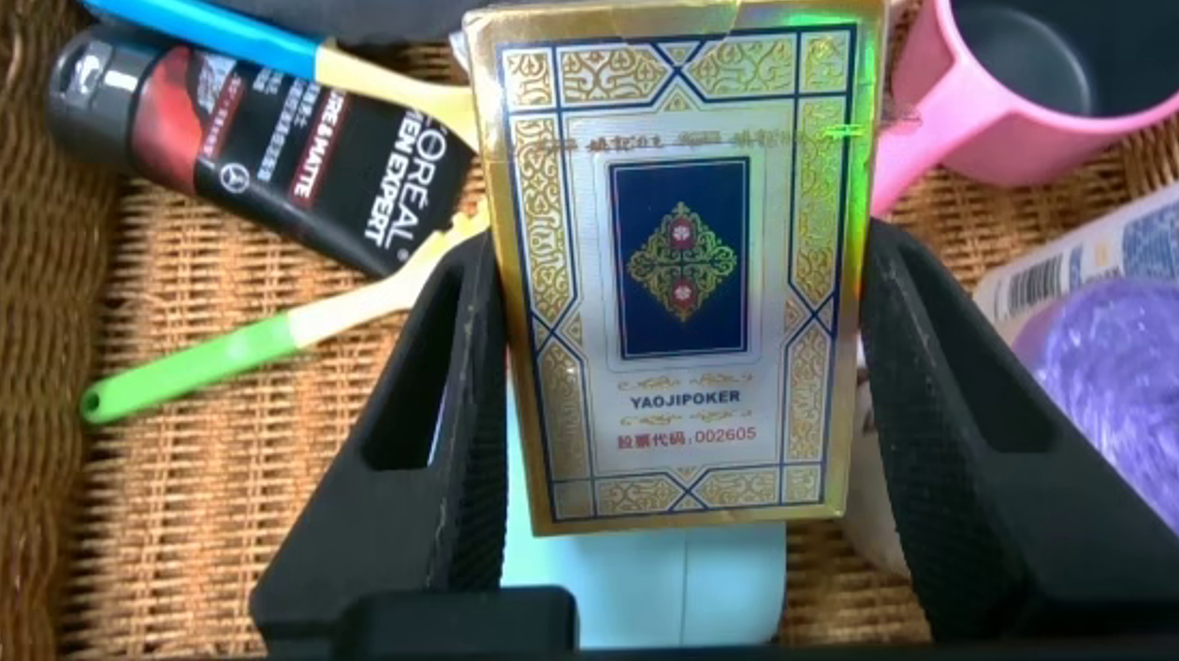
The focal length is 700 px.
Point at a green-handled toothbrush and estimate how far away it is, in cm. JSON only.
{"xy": [121, 395], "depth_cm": 23.2}
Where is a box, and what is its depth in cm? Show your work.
Position in the image: (679, 110)
Edge pixels: (500, 271), (863, 249)
Apparent size = √((863 - 500)² + (271 - 249)²) = 364 px
True size ≈ 5.6 cm
Depth = focal length · true size / apparent size = 700 · 5.6 / 364 = 10.8 cm
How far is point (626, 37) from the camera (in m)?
0.094
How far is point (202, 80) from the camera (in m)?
0.229
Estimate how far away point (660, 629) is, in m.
0.156
